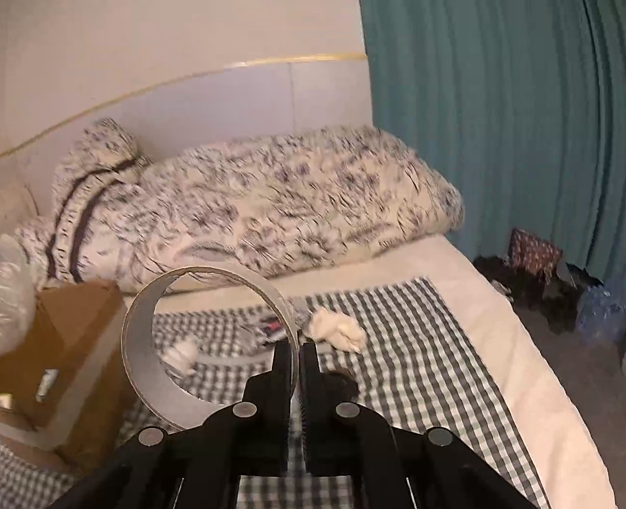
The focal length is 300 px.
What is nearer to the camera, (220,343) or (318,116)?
(220,343)

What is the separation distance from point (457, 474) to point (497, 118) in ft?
5.570

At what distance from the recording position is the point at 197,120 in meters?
1.173

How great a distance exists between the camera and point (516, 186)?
1.426m

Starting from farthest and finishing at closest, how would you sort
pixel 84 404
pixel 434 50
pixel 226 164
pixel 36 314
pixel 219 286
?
pixel 434 50 → pixel 226 164 → pixel 219 286 → pixel 36 314 → pixel 84 404

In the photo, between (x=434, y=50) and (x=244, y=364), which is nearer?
(x=244, y=364)

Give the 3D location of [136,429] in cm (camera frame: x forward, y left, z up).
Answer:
(31.2, 24.2, -23.9)

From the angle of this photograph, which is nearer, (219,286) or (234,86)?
(219,286)

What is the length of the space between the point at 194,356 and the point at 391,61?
135.9 cm

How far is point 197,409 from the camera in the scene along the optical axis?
0.137 m

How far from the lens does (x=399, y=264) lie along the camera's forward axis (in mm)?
650

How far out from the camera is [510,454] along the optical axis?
0.763 ft

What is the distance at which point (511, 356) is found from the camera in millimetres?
368

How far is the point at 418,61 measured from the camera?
1.120m

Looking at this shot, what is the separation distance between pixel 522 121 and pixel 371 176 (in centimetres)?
124.5

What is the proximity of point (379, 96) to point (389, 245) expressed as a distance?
0.863 metres

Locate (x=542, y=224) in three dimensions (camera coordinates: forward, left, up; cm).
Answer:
(154.1, -150.1, 21.6)

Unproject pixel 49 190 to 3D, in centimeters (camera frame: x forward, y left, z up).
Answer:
(122.9, 152.4, 40.7)

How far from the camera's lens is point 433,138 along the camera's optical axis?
1297 millimetres

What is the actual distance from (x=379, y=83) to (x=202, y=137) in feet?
2.693

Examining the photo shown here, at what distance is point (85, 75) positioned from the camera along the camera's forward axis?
993mm

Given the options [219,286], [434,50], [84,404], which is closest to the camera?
[84,404]

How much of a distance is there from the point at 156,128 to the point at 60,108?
667 mm
